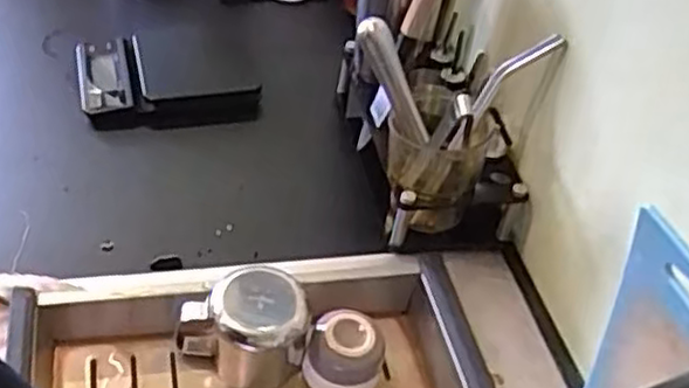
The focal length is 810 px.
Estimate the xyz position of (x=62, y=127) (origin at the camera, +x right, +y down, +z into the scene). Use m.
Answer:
(-0.298, -0.069, 0.824)

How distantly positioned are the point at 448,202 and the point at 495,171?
0.068m

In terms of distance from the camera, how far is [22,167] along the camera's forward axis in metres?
0.796

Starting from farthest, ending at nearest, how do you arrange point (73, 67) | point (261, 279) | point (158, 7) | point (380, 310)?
1. point (158, 7)
2. point (73, 67)
3. point (380, 310)
4. point (261, 279)

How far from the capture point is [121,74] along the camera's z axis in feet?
2.796

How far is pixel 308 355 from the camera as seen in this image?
702 millimetres

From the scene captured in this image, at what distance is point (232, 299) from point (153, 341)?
10.6 centimetres

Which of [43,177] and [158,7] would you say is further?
[158,7]

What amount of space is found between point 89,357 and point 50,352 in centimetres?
3.4

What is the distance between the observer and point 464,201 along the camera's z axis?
0.733 m

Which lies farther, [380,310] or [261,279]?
[380,310]

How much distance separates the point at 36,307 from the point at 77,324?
0.133ft

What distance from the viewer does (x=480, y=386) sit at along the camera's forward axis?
26.36 inches

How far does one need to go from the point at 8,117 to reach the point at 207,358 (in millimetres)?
358

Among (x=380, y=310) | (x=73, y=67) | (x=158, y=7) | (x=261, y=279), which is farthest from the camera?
(x=158, y=7)

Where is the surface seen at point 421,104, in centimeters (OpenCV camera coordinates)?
(6.9, -8.2, 74.9)

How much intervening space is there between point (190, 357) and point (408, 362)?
0.197 metres

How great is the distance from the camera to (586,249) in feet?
2.187

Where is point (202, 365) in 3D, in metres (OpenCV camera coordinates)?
(-0.124, 0.149, 0.699)

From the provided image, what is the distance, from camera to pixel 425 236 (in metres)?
0.767

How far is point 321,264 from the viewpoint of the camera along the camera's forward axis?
739 millimetres

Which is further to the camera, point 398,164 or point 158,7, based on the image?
point 158,7

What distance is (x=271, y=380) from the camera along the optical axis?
0.689m
